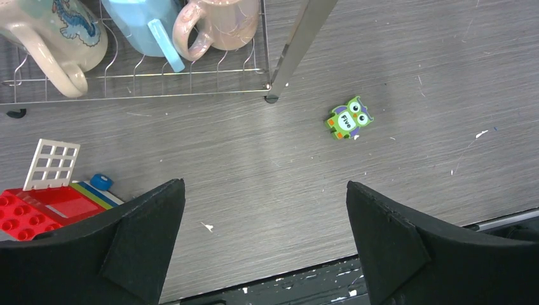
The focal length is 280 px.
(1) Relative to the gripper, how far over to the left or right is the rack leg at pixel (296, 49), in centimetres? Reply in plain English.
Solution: For the fingers to line up with the rack leg at pixel (296, 49), the hand should shift 2.8 centimetres to the right.
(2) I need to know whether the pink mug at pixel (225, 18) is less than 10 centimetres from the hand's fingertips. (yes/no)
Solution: no
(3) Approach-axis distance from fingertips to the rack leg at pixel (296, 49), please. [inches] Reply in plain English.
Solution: Projected onto the approach axis, the distance from the fingertips to the rack leg at pixel (296, 49) comes to 6.1 inches.
